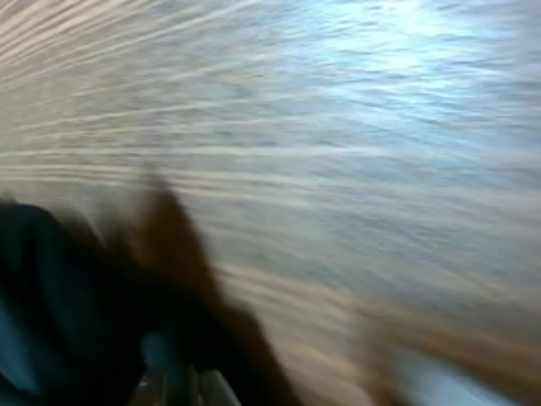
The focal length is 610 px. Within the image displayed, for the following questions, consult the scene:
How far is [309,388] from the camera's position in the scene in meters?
0.110

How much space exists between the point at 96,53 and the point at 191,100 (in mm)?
36

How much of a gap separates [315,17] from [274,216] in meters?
0.034

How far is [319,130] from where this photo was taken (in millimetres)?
88

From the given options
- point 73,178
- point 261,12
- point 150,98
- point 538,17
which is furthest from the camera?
point 73,178

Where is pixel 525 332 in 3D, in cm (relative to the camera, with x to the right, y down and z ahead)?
(2.9, 1.5, 7.5)

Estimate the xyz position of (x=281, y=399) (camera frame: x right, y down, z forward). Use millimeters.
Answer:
(2, 37, 117)

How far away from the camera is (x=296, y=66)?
0.088m

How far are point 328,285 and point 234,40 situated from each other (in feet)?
0.136

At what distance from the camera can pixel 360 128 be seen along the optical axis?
8.3 cm

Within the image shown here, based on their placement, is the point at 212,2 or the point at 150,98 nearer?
the point at 212,2

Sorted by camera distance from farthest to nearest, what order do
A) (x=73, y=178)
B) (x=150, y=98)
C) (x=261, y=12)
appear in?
(x=73, y=178), (x=150, y=98), (x=261, y=12)

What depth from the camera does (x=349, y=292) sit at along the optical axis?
0.095 metres

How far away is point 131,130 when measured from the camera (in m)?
0.130

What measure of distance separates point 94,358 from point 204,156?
50 millimetres

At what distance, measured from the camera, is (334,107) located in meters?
0.085

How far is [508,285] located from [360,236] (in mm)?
21

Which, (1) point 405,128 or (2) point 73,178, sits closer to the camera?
(1) point 405,128

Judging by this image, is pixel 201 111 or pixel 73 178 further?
pixel 73 178

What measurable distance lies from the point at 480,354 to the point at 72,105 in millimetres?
113

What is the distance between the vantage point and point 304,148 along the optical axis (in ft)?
0.301

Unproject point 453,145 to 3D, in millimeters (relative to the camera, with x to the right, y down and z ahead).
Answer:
(21, -7, 73)

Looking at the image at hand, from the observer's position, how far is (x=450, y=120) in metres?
0.073
